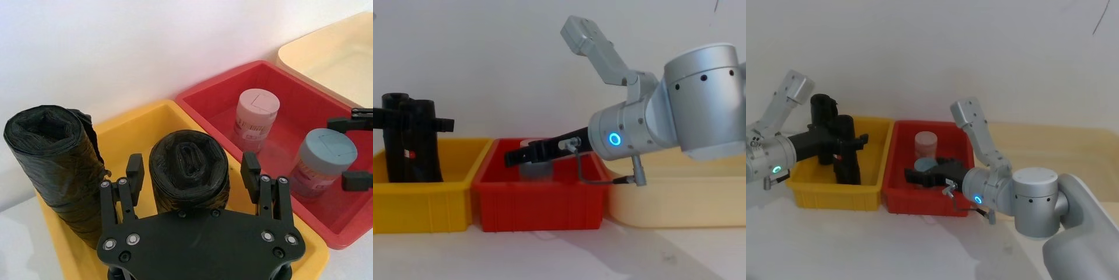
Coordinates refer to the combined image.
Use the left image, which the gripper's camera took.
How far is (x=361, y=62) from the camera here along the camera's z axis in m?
0.52

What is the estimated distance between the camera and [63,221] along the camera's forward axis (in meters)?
0.20

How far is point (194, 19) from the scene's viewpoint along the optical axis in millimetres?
270

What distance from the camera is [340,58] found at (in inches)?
20.78

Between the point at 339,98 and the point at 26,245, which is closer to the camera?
the point at 26,245

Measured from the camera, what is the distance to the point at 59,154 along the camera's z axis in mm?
129

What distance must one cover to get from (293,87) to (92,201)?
31.9 centimetres

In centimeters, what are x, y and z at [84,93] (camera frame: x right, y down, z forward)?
(-10.5, -4.9, 23.6)

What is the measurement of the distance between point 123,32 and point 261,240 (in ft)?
0.71

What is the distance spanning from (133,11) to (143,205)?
20.7 cm

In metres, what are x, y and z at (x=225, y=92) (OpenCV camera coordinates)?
(0.062, -0.076, 0.361)

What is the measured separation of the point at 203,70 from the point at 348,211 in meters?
0.26

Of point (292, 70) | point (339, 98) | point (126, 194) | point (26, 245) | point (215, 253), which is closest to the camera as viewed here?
point (215, 253)

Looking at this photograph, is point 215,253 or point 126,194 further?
point 126,194

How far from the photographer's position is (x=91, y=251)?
0.24 meters

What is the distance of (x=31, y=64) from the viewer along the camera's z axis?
0.627 feet

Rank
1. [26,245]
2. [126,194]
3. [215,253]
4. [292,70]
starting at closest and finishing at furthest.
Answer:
[215,253]
[126,194]
[26,245]
[292,70]

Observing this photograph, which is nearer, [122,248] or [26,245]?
[122,248]

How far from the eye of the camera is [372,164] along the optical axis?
0.30m

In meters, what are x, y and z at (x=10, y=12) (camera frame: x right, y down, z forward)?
(-0.127, -0.093, 0.165)

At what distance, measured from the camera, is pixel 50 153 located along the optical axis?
0.416 feet

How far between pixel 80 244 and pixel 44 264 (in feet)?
0.17

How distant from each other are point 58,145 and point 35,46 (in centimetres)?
10.9
